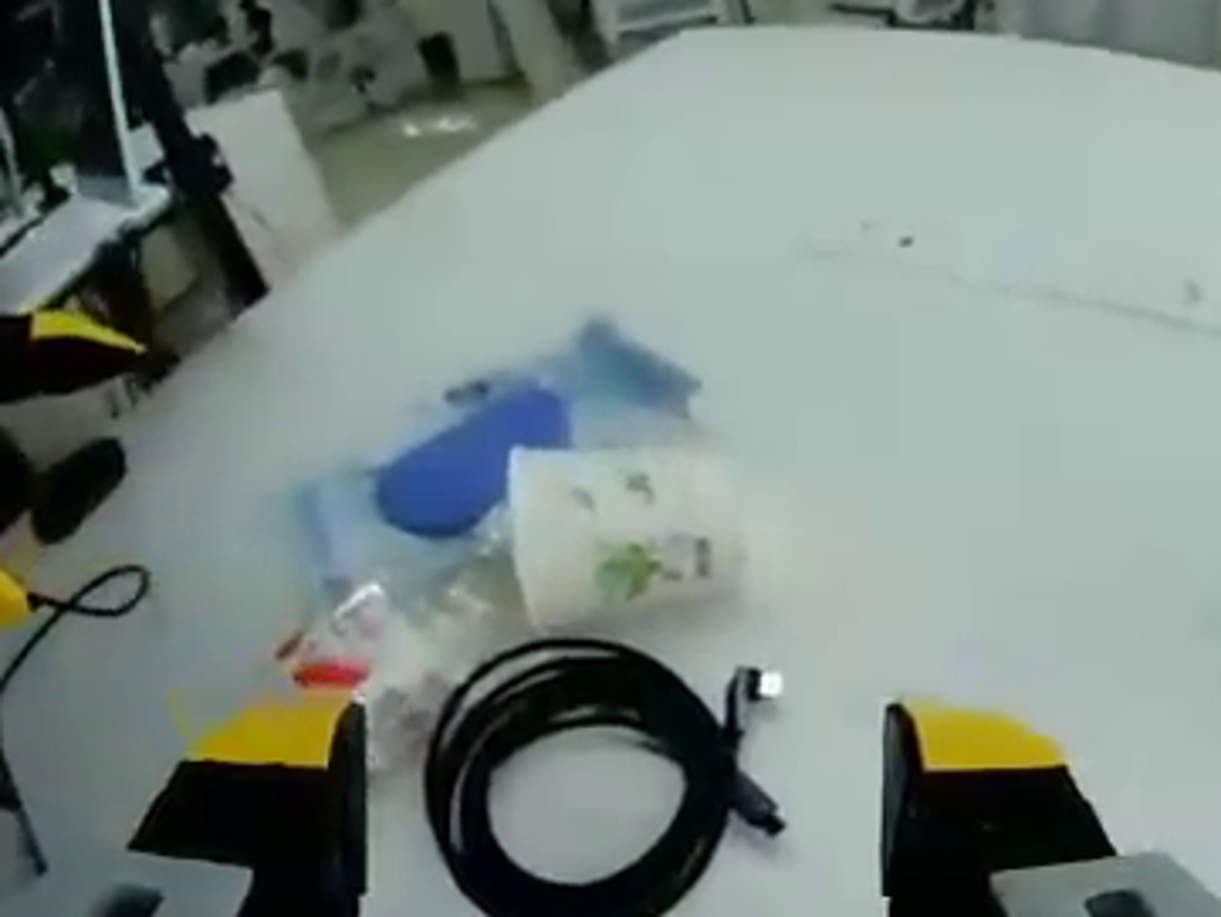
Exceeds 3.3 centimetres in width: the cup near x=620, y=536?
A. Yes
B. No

A.

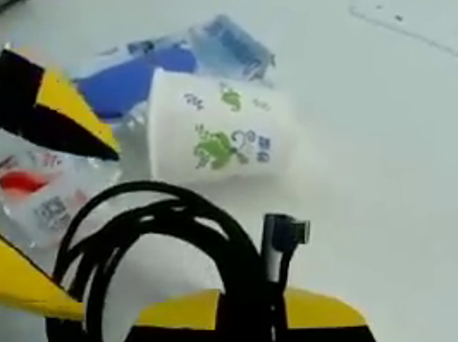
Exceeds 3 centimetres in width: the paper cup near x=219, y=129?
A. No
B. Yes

B.

